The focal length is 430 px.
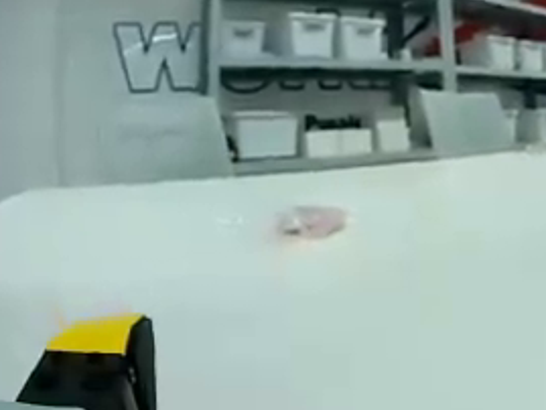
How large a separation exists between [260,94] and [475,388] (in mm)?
2766

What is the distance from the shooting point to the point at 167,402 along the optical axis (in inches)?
7.27

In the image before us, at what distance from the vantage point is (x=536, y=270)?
0.944ft

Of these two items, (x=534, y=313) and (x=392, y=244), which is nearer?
(x=534, y=313)

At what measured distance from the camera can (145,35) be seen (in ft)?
8.868

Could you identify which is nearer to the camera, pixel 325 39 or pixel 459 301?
pixel 459 301

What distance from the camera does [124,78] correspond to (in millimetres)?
2702

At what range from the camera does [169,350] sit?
0.238 m

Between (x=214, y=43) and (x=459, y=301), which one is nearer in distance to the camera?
(x=459, y=301)

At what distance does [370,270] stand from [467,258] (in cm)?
8.8

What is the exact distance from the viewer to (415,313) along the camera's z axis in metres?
0.260

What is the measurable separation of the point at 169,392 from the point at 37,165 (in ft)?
9.381

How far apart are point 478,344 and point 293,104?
276.2 centimetres

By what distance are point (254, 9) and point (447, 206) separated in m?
2.521

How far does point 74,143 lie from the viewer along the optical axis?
2639 mm

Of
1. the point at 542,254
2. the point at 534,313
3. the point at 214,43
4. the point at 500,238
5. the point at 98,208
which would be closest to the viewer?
the point at 534,313

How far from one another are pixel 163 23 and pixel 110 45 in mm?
404

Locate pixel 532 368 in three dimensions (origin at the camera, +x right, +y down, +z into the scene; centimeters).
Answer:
(11.6, 8.4, 16.8)

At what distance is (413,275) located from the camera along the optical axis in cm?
33.0

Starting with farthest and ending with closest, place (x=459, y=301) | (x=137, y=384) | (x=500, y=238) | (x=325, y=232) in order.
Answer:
(x=325, y=232), (x=500, y=238), (x=459, y=301), (x=137, y=384)

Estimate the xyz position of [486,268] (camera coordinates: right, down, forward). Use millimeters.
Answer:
(168, 56, 314)

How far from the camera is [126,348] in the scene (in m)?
0.101

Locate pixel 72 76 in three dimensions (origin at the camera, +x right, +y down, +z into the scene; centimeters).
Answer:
(-140.3, -77.1, 258.9)
